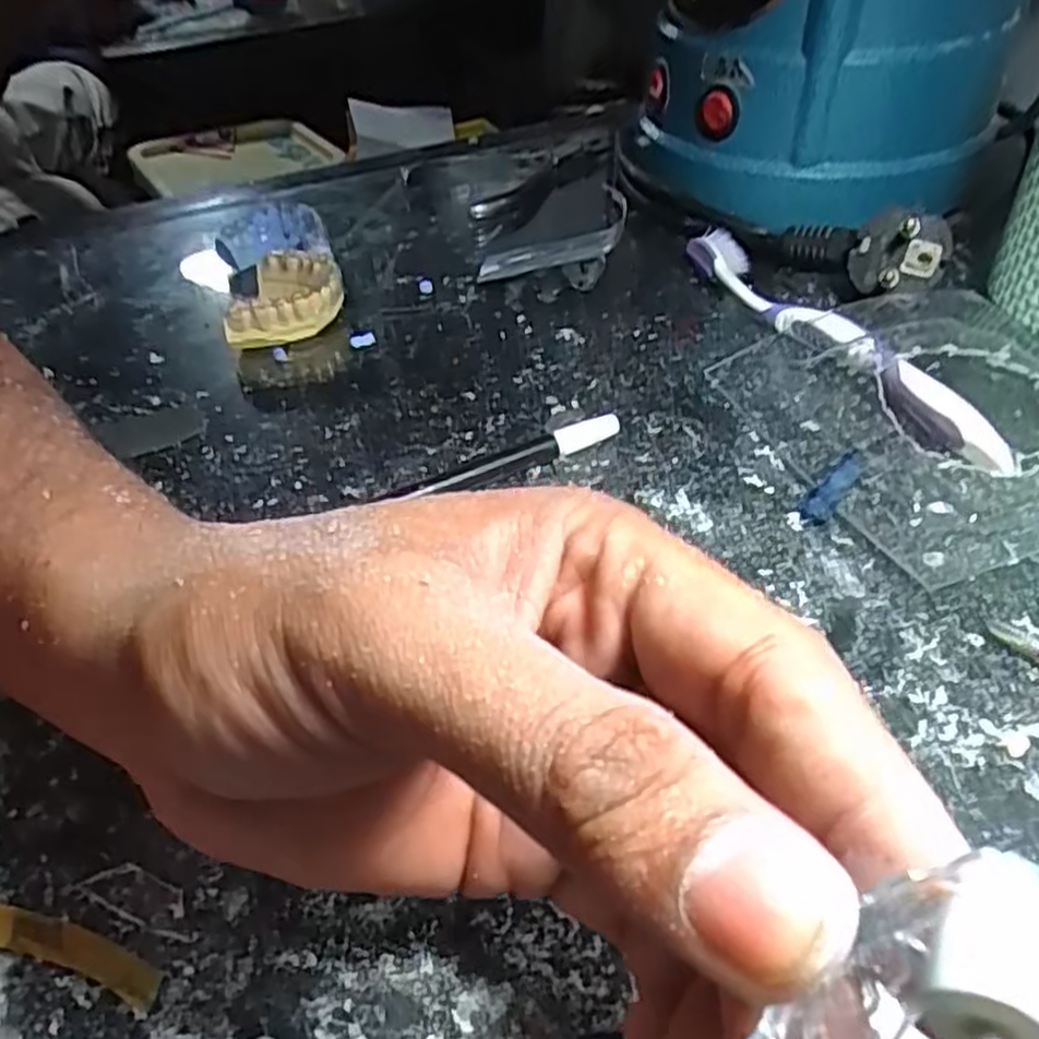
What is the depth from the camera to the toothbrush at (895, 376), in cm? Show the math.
Edges: (687, 243), (1016, 474)
Actual size across the view: about 15.6 cm
Size in the image = sqrt((1016 - 687)^2 + (474 - 243)^2) = 402 px
Focal length: about 810 px
Distance = focal length * actual size / size in the image = 810 * 15.6 / 402 = 31.4 cm
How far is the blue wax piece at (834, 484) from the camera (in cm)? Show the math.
Edges: (856, 452), (806, 522)
Actual size across the view: about 2.8 cm
Size in the image = sqrt((856 - 806)^2 + (522 - 452)^2) = 86 px
Distance = focal length * actual size / size in the image = 810 * 2.8 / 86 = 26.4 cm
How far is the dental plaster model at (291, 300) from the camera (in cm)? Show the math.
Edges: (230, 301), (344, 301)
Actual size across the view: about 5.0 cm
Size in the image = 344 - 230 = 114 px
Distance = focal length * actual size / size in the image = 810 * 5.0 / 114 = 35.5 cm
